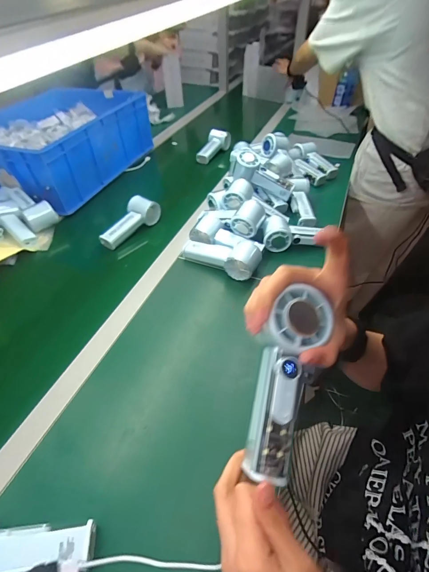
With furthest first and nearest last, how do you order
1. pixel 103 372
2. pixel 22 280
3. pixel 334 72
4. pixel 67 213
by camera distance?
pixel 334 72 → pixel 67 213 → pixel 22 280 → pixel 103 372

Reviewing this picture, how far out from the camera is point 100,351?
514mm

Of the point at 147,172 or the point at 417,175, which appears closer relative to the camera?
the point at 417,175

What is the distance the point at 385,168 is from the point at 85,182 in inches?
31.01

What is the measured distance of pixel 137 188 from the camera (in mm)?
1058

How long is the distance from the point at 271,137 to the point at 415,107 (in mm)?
396

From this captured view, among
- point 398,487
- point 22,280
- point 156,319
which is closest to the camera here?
point 398,487

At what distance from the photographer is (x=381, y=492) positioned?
0.364 meters

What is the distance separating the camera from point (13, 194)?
0.745m

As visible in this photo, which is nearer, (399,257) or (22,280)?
(22,280)

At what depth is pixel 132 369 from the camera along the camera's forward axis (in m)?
0.464

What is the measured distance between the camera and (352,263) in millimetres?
1032

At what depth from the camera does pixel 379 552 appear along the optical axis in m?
0.334

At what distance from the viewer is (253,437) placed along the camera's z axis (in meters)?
0.243

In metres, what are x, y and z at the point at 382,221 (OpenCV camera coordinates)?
(0.495, -0.191, 0.897)

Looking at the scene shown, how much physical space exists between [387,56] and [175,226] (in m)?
0.810

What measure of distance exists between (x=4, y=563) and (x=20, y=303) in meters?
0.503

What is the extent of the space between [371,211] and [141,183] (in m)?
0.744

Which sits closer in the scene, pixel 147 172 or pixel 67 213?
pixel 67 213

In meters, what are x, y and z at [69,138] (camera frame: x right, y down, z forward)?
(-0.340, -0.345, 0.712)

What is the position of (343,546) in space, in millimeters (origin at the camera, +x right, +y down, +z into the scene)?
(160, 323, 376)

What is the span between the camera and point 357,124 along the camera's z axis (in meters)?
1.169

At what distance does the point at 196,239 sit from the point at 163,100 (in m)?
1.181
